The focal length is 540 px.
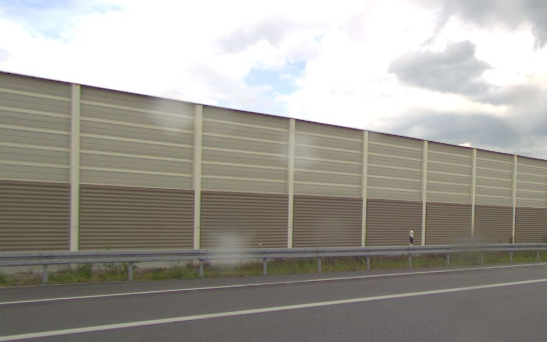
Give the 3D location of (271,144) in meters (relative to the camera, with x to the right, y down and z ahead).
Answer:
(-0.03, -0.98, 21.96)

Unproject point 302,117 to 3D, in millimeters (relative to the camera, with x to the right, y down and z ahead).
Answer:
(1270, -2105, 22663)

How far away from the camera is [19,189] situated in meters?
17.2

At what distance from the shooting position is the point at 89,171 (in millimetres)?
18434

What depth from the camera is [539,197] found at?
3210 centimetres

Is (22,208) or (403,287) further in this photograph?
(22,208)

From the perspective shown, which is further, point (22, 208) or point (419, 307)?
point (22, 208)

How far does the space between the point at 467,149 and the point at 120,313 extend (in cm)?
2343

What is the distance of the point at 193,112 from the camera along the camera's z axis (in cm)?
2031

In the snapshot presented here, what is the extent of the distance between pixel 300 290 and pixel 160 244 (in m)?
8.37

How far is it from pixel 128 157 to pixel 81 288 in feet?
22.3

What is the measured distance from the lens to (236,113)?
2123 cm

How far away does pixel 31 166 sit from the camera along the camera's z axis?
1760 centimetres

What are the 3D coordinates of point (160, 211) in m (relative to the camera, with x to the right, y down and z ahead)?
(-3.78, 1.37, 19.31)

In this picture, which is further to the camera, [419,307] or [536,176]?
[536,176]

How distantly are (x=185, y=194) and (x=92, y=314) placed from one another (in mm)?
10758

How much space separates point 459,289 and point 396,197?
1378cm

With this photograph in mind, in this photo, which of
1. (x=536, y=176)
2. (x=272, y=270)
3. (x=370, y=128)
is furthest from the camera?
(x=536, y=176)

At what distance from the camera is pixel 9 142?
17.3 meters

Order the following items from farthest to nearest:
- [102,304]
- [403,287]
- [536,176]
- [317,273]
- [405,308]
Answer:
1. [536,176]
2. [317,273]
3. [403,287]
4. [102,304]
5. [405,308]

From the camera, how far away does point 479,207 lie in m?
28.5

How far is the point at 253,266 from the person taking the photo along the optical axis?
1958 centimetres

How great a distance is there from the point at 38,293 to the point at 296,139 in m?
12.6
